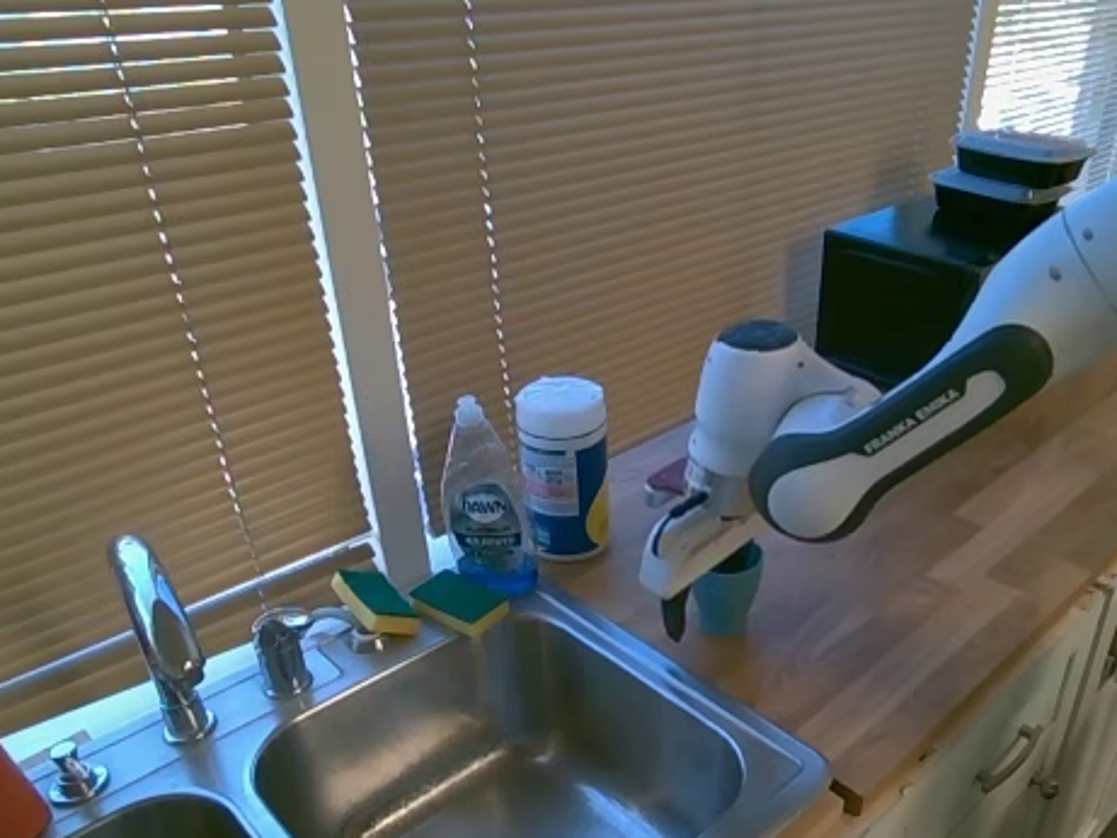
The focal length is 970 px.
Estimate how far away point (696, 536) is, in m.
0.92
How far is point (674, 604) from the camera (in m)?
0.99
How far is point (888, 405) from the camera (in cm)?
73.6
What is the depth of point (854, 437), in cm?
75.1
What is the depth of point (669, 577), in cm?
91.7
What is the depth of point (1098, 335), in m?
0.70
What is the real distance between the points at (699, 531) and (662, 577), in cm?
5.6
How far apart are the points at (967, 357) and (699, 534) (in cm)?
31.2
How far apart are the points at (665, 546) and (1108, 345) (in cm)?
40.6
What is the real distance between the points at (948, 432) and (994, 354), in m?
0.07
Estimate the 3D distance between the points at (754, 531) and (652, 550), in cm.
14.6
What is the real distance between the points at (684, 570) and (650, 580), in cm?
3.4
